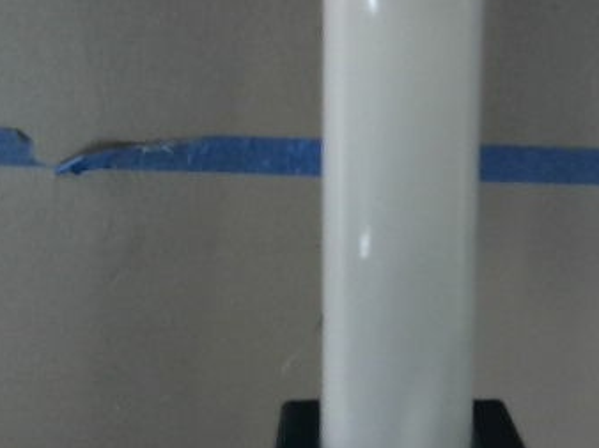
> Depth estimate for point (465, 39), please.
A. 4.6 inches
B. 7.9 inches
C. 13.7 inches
A
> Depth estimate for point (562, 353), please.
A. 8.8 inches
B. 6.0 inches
A
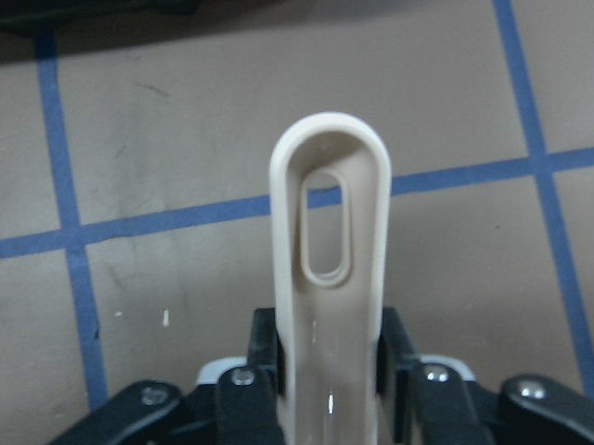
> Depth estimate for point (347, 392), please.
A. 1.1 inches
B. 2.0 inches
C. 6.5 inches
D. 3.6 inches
C
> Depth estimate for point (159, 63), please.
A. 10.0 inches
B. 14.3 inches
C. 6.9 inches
A
